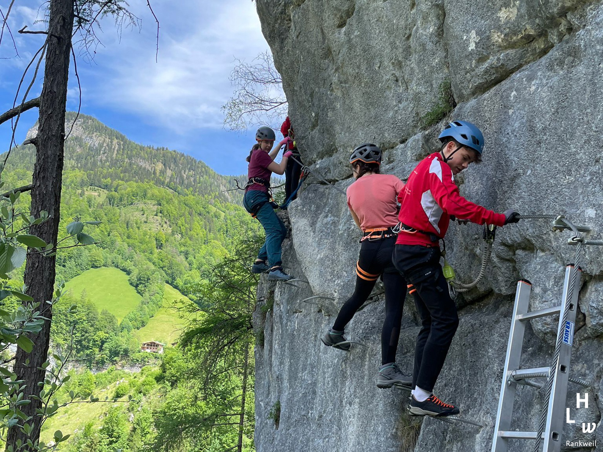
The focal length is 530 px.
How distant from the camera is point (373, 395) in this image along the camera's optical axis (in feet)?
19.0

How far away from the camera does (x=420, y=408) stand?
417cm

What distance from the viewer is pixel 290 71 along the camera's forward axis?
347 inches

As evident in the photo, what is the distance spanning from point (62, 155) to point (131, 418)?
82.4 metres

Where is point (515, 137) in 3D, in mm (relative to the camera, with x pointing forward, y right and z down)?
(4531, 1842, -766)

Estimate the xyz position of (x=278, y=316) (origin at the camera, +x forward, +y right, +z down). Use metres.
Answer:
(8.95, -0.39, 1.54)

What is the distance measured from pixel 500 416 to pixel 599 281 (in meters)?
1.23

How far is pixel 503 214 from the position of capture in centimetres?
402

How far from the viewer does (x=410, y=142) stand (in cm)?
630

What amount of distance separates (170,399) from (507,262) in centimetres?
4230

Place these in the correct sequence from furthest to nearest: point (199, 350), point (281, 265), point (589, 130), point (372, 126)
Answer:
point (199, 350) > point (281, 265) > point (372, 126) > point (589, 130)

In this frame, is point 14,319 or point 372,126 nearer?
point 14,319

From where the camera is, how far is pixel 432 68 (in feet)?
19.6

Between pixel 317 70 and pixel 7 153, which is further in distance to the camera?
pixel 317 70

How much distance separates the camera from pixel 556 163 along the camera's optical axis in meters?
4.16

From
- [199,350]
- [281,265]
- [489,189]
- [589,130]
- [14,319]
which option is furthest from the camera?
[199,350]

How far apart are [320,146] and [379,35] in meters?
2.11

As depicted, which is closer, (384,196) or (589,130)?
(589,130)

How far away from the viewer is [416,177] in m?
4.49

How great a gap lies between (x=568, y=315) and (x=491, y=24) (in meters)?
2.92

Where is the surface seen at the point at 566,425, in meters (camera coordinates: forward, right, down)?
(3.80, 1.91, 1.44)

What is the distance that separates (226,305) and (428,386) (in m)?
12.0

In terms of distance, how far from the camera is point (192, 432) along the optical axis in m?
17.3
